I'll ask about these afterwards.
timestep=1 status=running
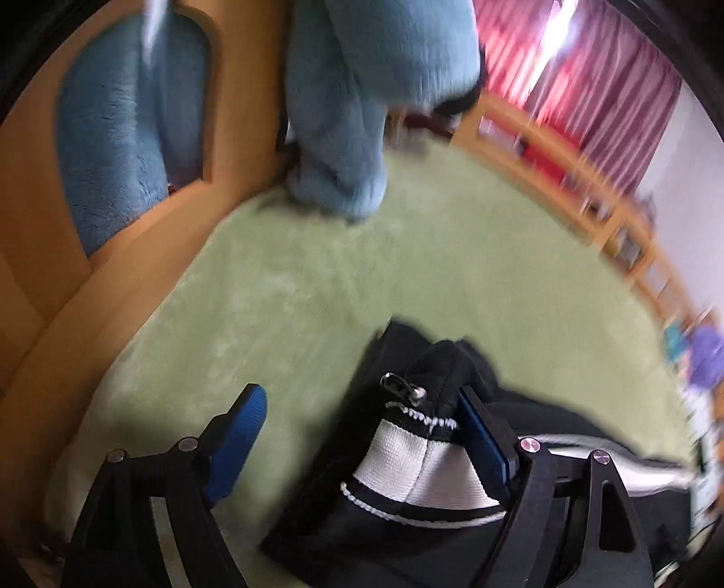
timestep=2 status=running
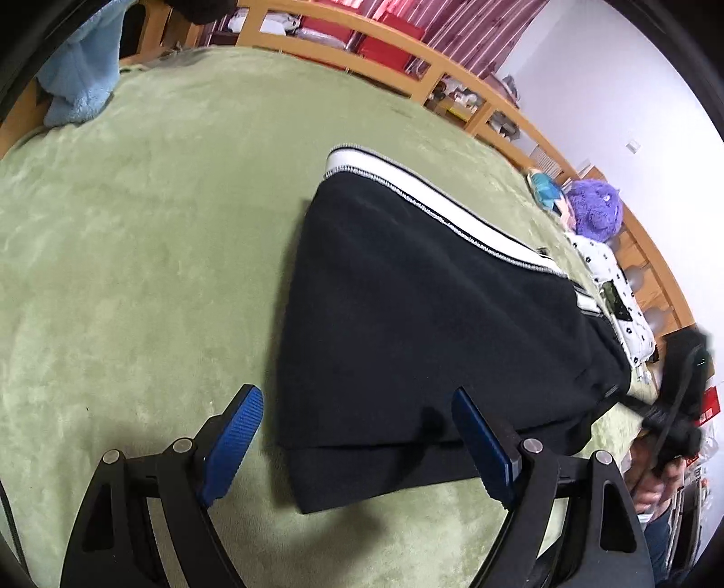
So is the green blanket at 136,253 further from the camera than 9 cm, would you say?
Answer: Yes.
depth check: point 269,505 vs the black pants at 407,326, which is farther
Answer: black pants at 407,326
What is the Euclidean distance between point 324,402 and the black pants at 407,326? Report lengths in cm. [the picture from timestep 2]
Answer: 7.0
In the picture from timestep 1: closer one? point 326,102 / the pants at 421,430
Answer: pants at 421,430
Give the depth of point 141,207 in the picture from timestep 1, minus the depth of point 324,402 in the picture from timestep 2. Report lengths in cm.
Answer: 3.5
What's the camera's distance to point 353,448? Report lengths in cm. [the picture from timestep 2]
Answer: 13.3
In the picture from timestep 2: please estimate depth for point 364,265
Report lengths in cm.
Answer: 17.4
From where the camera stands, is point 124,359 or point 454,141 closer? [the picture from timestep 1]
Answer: point 124,359
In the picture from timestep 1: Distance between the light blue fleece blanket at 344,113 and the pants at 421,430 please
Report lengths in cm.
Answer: 30.0
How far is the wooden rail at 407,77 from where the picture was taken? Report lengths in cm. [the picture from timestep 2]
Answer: 70.2
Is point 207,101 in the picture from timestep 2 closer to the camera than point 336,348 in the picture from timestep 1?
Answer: No.
